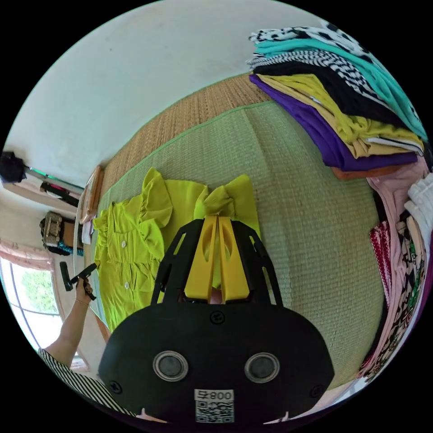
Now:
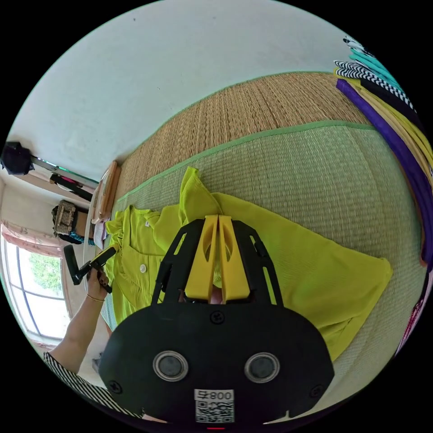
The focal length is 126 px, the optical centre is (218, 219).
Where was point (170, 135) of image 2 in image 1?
[141, 140]
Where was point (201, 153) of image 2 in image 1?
[157, 149]
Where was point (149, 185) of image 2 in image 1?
[126, 177]
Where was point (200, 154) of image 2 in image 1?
[156, 150]
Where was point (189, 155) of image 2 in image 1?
[151, 152]
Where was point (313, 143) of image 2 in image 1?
[217, 127]
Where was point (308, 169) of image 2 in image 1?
[210, 143]
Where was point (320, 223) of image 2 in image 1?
[213, 168]
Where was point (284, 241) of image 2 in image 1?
[193, 183]
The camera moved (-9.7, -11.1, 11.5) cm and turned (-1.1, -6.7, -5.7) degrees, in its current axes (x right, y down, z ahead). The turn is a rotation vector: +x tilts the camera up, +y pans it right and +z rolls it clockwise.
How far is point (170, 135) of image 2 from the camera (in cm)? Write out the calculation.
Same point in image 1: (141, 140)
Lens distortion: too large to triangulate
Estimated depth: about 34.6 cm
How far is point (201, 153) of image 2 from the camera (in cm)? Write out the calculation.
Same point in image 1: (157, 149)
Lens distortion: too large to triangulate
Estimated depth: about 25.0 cm
